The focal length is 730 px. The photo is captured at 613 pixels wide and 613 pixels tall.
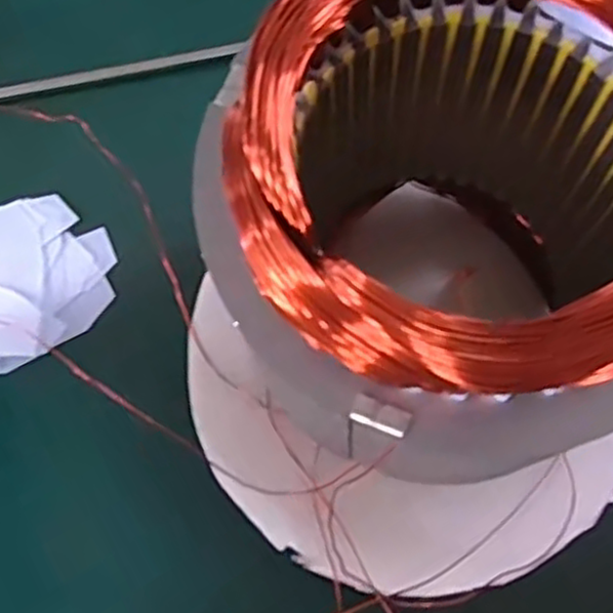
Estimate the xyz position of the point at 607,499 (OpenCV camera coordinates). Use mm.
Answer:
(124, 79, 298)

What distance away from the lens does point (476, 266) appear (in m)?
0.33

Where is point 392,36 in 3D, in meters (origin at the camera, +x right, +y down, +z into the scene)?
(0.027, -0.083, 0.218)

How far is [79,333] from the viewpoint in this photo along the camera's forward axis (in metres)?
0.34

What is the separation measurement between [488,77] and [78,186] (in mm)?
214

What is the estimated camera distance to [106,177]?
362 mm

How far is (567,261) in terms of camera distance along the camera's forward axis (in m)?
0.29

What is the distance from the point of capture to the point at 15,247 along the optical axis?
1.162 feet

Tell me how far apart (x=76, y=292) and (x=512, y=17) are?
23.1 centimetres

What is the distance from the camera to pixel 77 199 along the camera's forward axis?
14.26 inches

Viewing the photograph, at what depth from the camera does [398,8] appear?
0.21 meters

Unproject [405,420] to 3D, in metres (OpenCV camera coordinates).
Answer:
(0.025, 0.028, 0.182)

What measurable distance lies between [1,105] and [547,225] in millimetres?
279

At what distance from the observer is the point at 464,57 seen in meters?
0.23

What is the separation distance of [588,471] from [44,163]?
0.29m

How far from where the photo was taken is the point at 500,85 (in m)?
0.24
